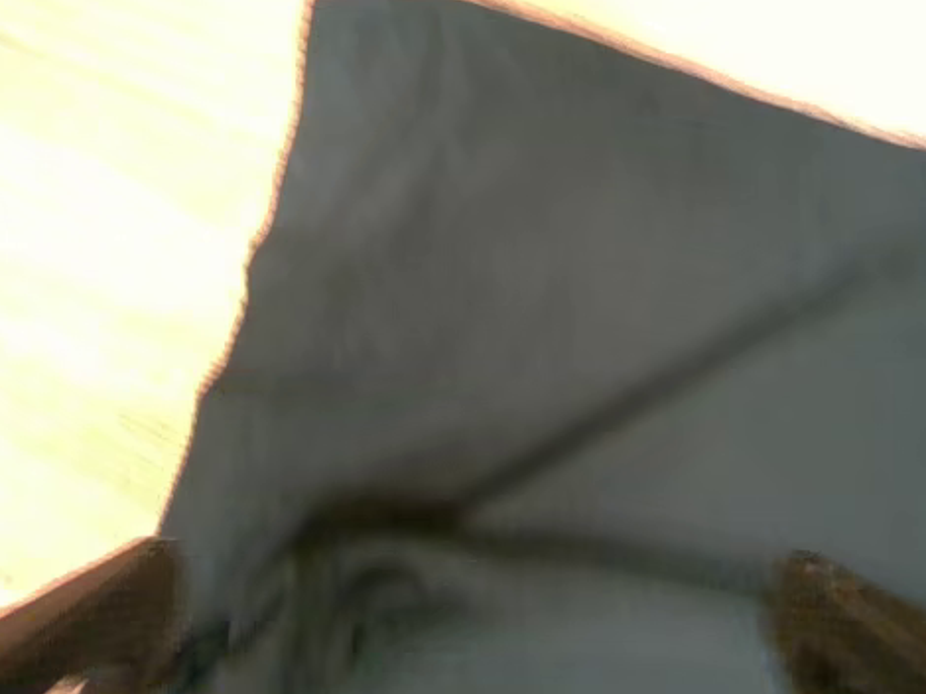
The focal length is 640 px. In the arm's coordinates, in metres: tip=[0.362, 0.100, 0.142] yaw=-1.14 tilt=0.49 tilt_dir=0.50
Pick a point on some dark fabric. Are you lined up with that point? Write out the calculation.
Dark fabric: at (694, 328)
Going straight down, the gripper lands at: (490, 446)
Gap right in the picture ≈ 0.077 m
Gap up in the picture ≈ 0.046 m
Picture right, in the arm's axes = (cos(yaw), sin(yaw)) = (cos(-1.14), sin(-1.14)) = (0.418, -0.909)
Picture up, in the arm's axes = (-sin(yaw), cos(yaw)) = (0.909, 0.418)
Move = gap right * picture right + gap up * picture up = 0.077 * (0.418, -0.909) + 0.046 * (0.909, 0.418) = (0.074, -0.051) m
Goal = tip + move = (0.362, 0.100) + (0.074, -0.051) = (0.436, 0.049) m
Length of the move = sqrt(0.074^2 + (-0.051)^2) = 0.090 m
Lined up (within 0.02 m)? 0.090 >= 0.02, so no
